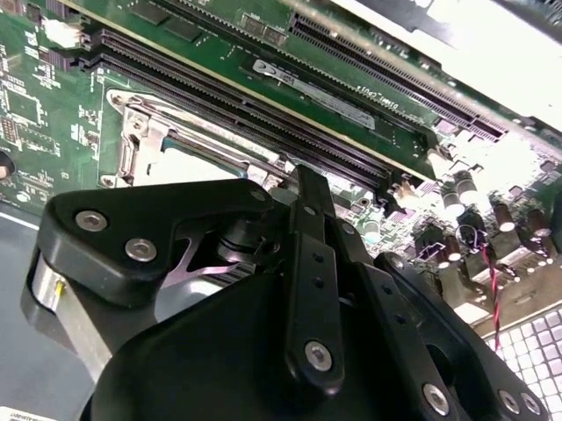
Operator: Which is nearest the camera out of the metal-framed socket at (140, 140) and pixel (370, 405)?
Robot: That's pixel (370, 405).
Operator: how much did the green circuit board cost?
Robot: i can't tell what the board cost from a photo.
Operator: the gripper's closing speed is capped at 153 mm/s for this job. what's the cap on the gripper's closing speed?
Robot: 153 mm/s
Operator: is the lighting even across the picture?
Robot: no, some spots, like the top right, are blown out while the gripper is very dark.
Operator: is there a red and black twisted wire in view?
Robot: yes, on the right side
Operator: Work out how far the metal-framed socket at (140, 140) is from pixel (197, 237). [cm]
Robot: That's roughly 8.5 centimetres.
